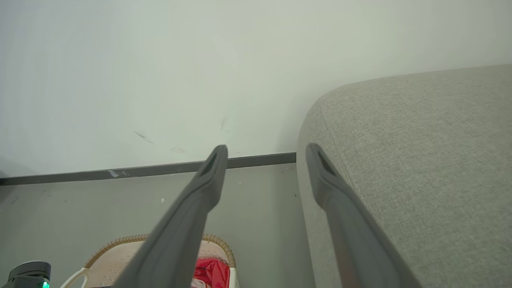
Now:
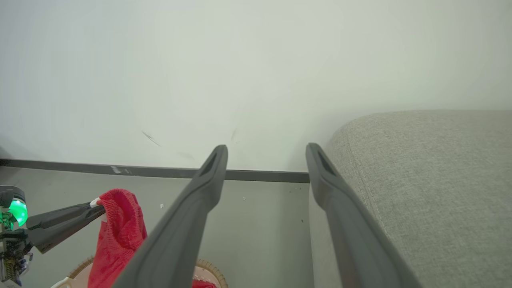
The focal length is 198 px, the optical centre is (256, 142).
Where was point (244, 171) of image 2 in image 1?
[237, 158]
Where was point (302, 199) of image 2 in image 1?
[294, 177]
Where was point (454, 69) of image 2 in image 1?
[412, 39]
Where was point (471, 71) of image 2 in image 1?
[428, 39]
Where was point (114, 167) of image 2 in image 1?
[111, 171]
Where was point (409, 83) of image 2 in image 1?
[375, 57]
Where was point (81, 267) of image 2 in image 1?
[95, 257]
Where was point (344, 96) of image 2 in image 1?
[319, 75]
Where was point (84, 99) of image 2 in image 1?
[74, 106]
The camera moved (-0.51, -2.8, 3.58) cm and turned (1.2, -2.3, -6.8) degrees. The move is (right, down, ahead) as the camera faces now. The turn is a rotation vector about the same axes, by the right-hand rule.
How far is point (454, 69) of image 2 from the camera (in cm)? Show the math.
Match in image 1: (412, 39)
Lens distortion: too large to triangulate
Estimated depth ≈ 34.0 cm
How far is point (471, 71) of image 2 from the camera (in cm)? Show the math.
Match in image 1: (428, 39)
Lens distortion: too large to triangulate
Estimated depth ≈ 33.6 cm
